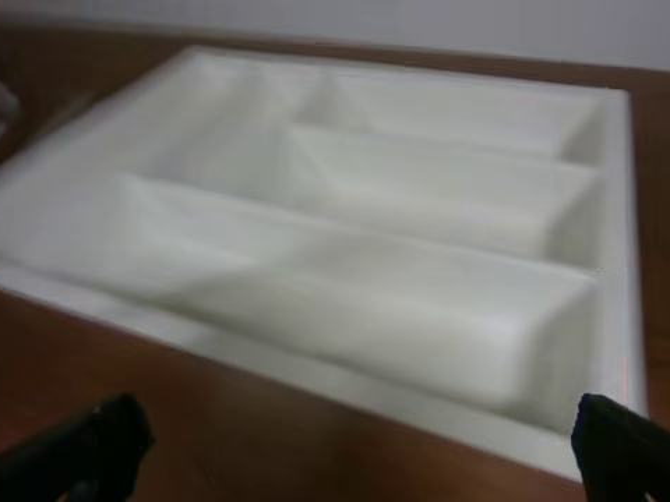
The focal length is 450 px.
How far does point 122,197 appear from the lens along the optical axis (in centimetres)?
34.0

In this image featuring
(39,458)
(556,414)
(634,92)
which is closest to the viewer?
(39,458)

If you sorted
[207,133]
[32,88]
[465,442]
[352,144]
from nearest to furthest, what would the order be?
1. [465,442]
2. [352,144]
3. [207,133]
4. [32,88]

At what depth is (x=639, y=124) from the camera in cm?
41.0

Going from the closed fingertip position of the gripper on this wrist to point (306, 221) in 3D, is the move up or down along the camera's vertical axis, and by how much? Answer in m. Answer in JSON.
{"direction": "up", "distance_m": 0.053}

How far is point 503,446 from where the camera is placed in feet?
0.561

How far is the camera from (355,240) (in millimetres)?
280

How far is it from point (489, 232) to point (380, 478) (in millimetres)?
189

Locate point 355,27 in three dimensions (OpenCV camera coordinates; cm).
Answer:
(2.8, -30.7, 61.6)

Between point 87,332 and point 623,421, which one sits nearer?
point 623,421

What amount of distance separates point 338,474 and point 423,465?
0.138ft

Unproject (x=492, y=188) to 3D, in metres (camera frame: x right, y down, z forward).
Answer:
(0.118, -0.047, 0.334)

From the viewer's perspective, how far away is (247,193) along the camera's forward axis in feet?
1.127

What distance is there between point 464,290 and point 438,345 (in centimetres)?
3.6

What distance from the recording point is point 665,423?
8.69 inches

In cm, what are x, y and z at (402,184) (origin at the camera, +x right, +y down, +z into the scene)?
(5.5, -5.4, 36.4)

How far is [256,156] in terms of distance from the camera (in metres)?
0.351

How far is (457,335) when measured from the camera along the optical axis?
26.9 cm

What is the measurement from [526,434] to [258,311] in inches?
6.99

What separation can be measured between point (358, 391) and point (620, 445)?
12.7 centimetres

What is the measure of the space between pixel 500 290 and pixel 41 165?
0.356 m

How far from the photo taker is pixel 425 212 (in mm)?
349

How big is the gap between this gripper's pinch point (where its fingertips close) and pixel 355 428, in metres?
0.153

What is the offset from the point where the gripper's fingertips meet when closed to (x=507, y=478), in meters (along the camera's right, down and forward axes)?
(0.078, 0.074, 0.116)

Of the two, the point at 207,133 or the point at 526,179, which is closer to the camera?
the point at 526,179

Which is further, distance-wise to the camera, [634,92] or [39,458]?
[634,92]

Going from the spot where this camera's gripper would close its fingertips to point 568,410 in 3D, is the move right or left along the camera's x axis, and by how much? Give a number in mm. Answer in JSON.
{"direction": "right", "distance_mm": 105}
